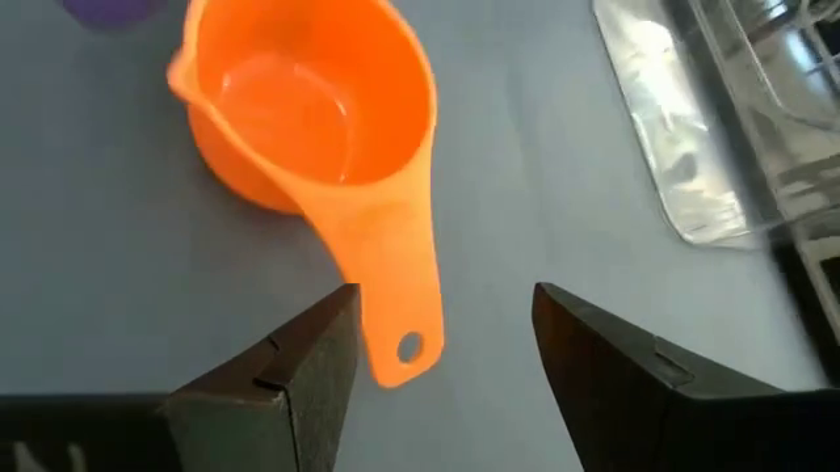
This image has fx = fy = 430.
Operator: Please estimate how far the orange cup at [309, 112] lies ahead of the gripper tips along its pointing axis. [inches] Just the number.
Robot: 3.9
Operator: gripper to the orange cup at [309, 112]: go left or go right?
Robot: left
